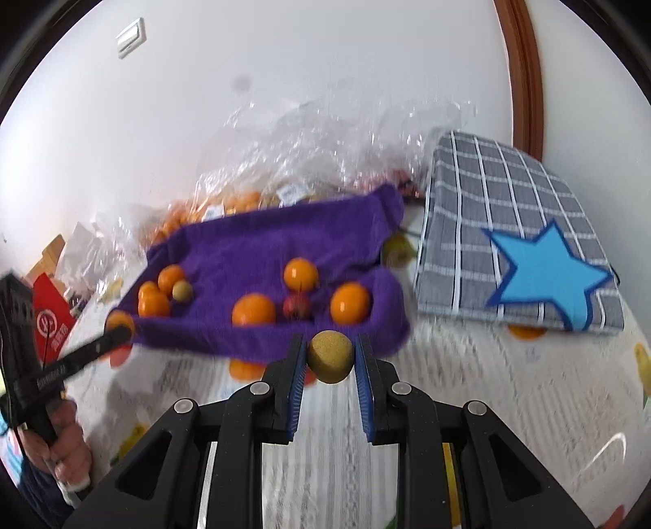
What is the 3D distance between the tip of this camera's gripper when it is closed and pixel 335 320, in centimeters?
7.1

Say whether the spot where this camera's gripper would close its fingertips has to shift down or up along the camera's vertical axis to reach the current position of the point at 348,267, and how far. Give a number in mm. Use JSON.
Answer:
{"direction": "up", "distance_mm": 45}

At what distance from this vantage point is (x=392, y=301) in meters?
0.18

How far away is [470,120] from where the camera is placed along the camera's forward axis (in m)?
0.38

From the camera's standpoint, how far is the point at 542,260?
18.4 centimetres

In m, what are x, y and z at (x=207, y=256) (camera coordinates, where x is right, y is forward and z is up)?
(-0.185, 0.344, 0.030)

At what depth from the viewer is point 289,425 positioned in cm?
6.5

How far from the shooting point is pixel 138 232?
0.38 metres

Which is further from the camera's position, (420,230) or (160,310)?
(420,230)

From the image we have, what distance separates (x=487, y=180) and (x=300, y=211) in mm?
260

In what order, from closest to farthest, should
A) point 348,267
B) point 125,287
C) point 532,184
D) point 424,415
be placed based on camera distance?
point 424,415 → point 348,267 → point 532,184 → point 125,287

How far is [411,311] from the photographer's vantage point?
0.686 ft

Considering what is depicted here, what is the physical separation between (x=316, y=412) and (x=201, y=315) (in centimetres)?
17.0

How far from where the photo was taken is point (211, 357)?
0.21 meters

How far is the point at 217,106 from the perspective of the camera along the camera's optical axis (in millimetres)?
382

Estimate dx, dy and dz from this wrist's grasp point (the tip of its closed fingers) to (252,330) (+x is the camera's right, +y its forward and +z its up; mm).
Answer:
(-60, 52, -4)

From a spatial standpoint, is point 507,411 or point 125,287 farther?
point 125,287

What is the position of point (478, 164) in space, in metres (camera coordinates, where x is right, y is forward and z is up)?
(0.208, 0.282, 0.158)

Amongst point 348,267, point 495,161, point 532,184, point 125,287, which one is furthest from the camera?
point 125,287

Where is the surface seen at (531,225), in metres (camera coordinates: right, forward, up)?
(0.235, 0.219, 0.060)

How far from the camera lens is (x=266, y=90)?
0.37 metres

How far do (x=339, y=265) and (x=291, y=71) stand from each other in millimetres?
388

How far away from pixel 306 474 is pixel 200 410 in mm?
106

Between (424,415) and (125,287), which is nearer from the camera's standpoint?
(424,415)

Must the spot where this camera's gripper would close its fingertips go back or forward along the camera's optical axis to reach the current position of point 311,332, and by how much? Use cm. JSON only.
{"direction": "forward", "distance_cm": 4.1}

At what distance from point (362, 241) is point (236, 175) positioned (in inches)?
11.63

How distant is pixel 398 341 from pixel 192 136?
0.55 m
